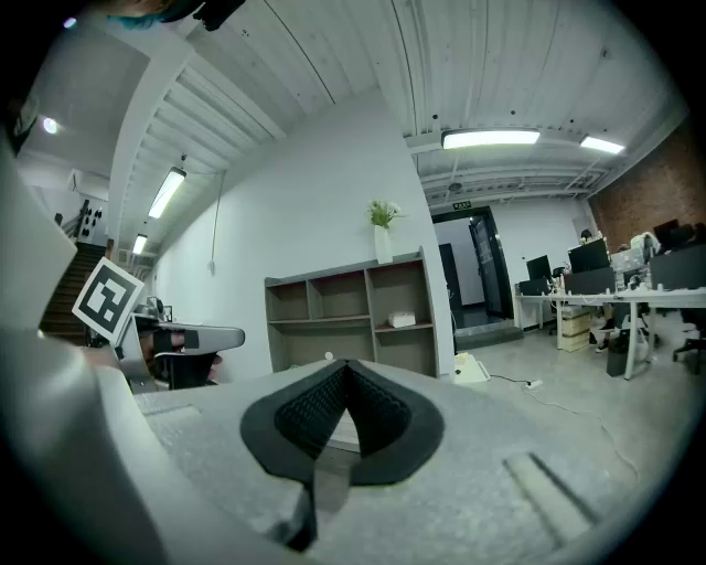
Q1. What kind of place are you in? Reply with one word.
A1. Office

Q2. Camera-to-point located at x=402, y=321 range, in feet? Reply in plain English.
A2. Seen from the camera, the point located at x=402, y=321 lies at a depth of 2.2 feet.

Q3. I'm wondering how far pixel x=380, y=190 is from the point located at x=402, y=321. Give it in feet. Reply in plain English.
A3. Measured point to point, the point located at x=402, y=321 and pixel x=380, y=190 are 2.3 feet apart.

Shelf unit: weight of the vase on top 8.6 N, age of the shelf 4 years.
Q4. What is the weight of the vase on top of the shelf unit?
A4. 8.6 N

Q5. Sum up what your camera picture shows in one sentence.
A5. It is a wide fisheye view past a dark two-fingered gripper toward an open shelf unit with a vase on top, in a room with desks and monitors on the right.

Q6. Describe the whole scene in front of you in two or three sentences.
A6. My dark gripper fingers are in the foreground, facing a low open shelf unit against a white wall, with a white vase of greenery on top and a small white box-like item in one compartment. To the right are an open dark-framed doorway and a row of white desks with monitors, near a brick wall. To the left are a square black-and-white marker and a staircase, and long bright lights hang from the ceiling.

